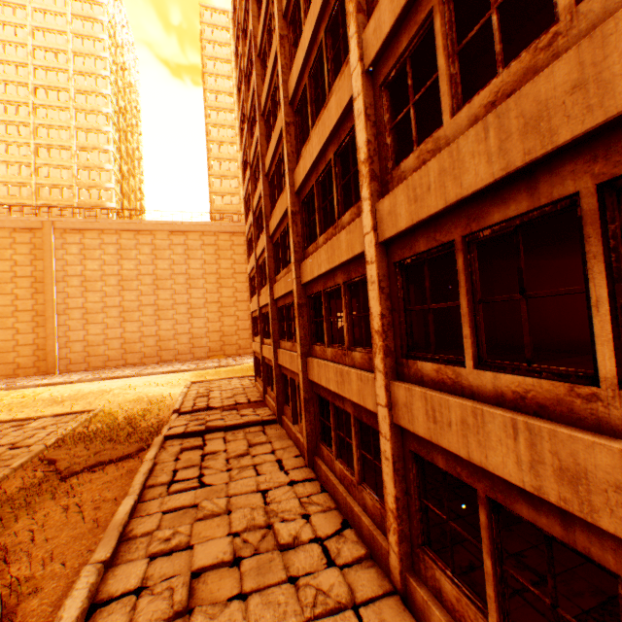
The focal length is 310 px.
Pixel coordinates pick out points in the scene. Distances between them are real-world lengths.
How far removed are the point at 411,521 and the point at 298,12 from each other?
48.3 ft

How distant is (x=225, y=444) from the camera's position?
12195mm

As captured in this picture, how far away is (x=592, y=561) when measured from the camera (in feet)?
8.57

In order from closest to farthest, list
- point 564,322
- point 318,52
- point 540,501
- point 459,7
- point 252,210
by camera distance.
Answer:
point 540,501, point 459,7, point 318,52, point 564,322, point 252,210

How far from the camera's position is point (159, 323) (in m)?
40.7

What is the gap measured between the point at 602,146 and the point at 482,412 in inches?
102

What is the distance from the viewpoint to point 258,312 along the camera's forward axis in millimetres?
19797

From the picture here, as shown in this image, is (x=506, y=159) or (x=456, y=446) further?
(x=456, y=446)

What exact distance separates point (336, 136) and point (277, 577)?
888 cm

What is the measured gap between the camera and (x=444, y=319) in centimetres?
1158

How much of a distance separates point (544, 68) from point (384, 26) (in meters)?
3.18

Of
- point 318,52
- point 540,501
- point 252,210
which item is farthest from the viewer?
point 252,210

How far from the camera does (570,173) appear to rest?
2.56m

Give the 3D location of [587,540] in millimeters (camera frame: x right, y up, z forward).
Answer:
(2301, -1913, 2588)

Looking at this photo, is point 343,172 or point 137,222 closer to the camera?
point 343,172

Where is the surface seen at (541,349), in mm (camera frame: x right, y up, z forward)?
(6152, -1023, 8289)

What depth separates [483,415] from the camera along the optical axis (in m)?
3.38

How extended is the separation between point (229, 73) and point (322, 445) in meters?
66.2

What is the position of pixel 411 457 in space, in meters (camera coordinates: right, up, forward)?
(1.62, -2.35, 5.00)

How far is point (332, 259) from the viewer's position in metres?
7.32

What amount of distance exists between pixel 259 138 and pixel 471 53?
38.3 feet

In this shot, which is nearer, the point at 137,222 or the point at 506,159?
the point at 506,159

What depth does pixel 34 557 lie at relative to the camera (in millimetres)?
7090
